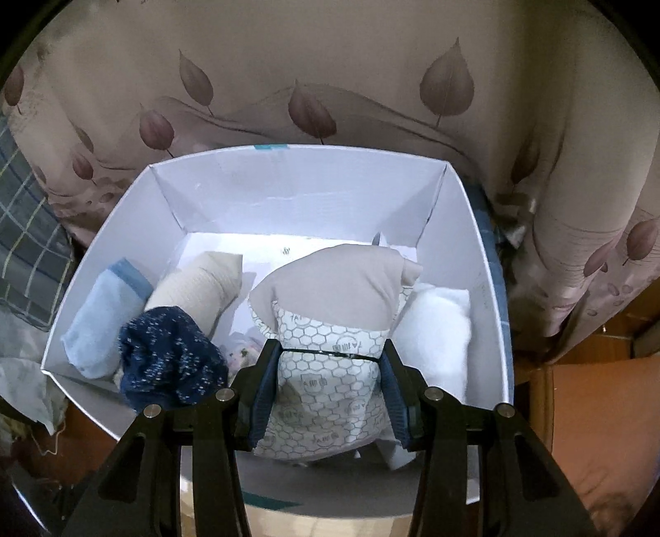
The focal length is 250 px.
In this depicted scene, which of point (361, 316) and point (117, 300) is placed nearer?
point (361, 316)

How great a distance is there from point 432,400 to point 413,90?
0.816 ft

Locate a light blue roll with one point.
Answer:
[103, 322]

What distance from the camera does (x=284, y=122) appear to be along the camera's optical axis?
27.1 centimetres

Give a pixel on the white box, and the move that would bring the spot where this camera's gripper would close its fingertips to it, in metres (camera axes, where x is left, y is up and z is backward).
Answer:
(289, 186), offset (0.037, 0.121, -0.088)

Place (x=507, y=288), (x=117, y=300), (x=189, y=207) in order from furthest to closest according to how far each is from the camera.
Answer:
(x=507, y=288) → (x=189, y=207) → (x=117, y=300)

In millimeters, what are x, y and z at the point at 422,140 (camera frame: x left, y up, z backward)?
(-106, 159, -245)

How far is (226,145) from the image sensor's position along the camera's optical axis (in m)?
0.333

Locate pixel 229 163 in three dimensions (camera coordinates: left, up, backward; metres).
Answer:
(0.090, 0.105, -0.200)

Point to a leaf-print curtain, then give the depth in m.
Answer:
[330, 74], 0.186 m

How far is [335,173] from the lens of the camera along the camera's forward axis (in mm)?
200

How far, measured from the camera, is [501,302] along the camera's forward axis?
0.227m

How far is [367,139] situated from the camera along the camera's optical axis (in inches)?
10.36

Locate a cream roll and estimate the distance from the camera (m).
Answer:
[198,293], 0.182 m

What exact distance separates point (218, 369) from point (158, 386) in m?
0.044

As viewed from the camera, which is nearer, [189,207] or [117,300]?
[117,300]

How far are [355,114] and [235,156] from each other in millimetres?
135

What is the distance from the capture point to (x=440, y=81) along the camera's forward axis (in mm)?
162

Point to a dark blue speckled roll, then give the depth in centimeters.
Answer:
(173, 364), 11.8 centimeters

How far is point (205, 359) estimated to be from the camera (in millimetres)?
137

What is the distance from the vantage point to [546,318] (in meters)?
0.266

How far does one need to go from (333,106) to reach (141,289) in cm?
25.4

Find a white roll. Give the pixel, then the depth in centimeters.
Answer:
(441, 326), 11.7 centimeters
